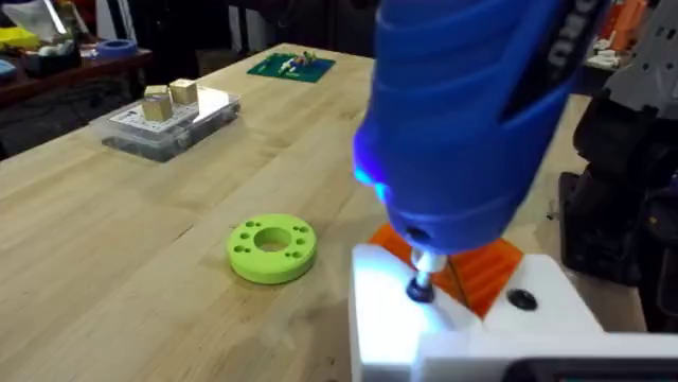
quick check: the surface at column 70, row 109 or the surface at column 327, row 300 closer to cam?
the surface at column 327, row 300
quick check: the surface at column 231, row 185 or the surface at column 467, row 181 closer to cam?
the surface at column 467, row 181
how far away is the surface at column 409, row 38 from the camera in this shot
9.2 cm
